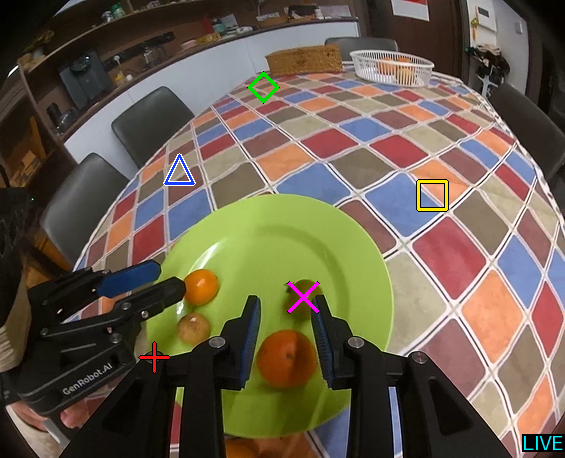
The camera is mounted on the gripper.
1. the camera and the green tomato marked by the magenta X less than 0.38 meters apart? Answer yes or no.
yes
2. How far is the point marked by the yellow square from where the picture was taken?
~0.20 meters
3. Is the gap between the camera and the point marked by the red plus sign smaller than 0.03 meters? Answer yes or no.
no
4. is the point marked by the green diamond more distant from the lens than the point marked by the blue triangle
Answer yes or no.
yes
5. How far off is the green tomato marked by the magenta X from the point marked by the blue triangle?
~0.35 meters
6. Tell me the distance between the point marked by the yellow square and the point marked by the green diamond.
~0.62 meters
